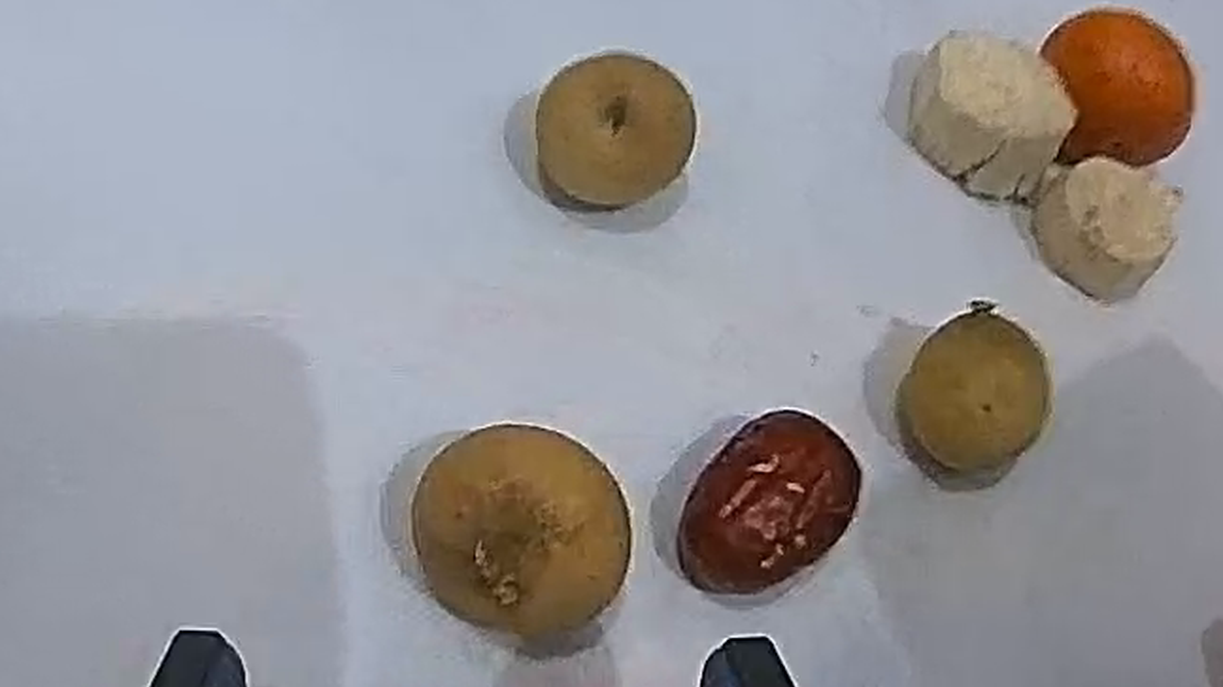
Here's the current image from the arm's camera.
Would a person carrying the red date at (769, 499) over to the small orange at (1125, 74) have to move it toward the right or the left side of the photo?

Right

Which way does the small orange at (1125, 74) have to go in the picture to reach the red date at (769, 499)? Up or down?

Down

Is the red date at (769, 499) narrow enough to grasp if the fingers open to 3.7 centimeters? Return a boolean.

True

